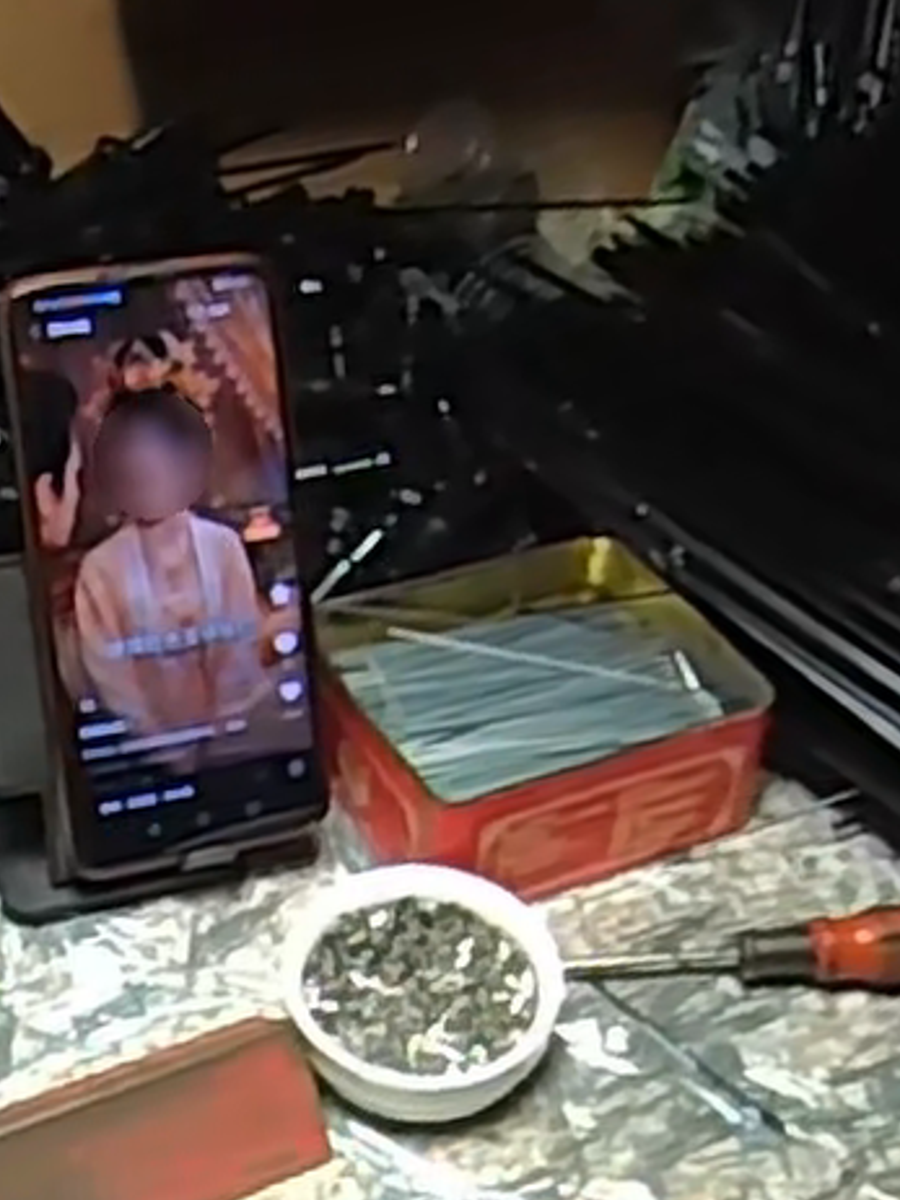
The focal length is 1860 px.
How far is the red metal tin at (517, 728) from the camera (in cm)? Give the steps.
Endpoints: (324, 716), (769, 716)
Actual size ≈ 13.7 cm
Apparent size = 769 - 324 = 445 px
Distance = focal length * actual size / apparent size = 1860 * 13.7 / 445 = 57.3 cm
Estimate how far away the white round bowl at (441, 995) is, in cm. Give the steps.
Endpoints: (282, 995), (567, 995)
Actual size ≈ 7.6 cm
Apparent size = 567 - 282 = 285 px
Distance = focal length * actual size / apparent size = 1860 * 7.6 / 285 = 49.6 cm
